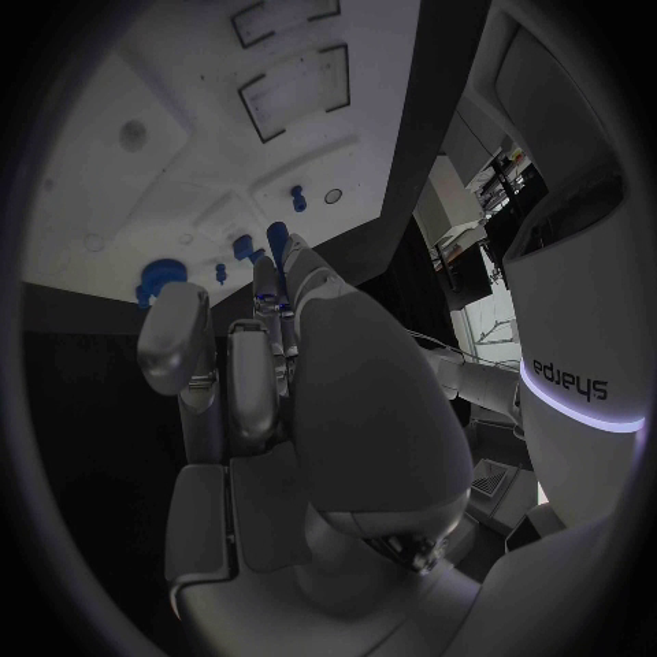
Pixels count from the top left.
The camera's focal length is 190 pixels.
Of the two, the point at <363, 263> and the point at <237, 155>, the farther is the point at <363, 263>.
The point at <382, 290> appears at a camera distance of 143.9cm.
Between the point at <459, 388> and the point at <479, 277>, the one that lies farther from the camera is the point at <479, 277>.
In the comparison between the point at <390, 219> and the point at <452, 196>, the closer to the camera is the point at <390, 219>.
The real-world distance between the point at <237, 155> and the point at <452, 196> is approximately 168.6cm.
